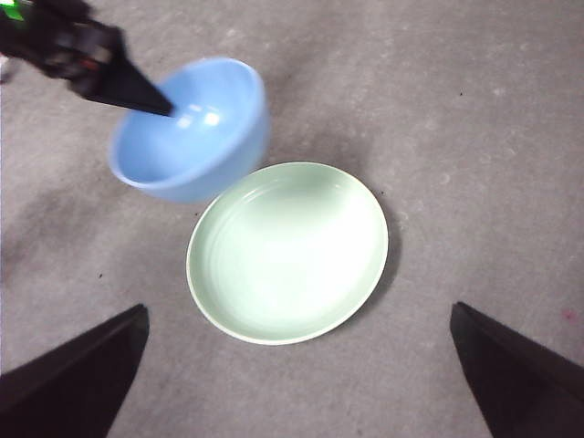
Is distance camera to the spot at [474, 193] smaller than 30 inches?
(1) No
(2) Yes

2

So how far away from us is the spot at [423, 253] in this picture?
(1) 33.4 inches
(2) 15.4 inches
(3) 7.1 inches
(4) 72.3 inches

2

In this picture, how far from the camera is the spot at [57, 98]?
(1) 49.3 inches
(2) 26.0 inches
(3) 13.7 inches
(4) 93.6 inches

2

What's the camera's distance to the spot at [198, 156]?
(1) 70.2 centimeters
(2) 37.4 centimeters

2

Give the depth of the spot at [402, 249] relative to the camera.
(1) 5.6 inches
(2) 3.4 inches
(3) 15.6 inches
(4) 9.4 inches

3

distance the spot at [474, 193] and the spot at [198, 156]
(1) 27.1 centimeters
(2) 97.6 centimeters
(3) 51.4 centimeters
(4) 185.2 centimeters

1

